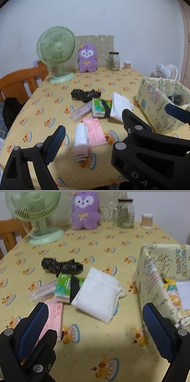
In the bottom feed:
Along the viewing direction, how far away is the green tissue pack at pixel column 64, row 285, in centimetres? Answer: Roughly 24.7cm from the viewpoint.
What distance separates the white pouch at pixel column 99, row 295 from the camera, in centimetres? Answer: The camera is 22.1cm from the white pouch at pixel column 99, row 295.
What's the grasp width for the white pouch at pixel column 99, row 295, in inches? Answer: Around 2.9in, I'd say.
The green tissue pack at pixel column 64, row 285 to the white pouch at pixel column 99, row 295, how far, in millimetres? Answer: roughly 70mm
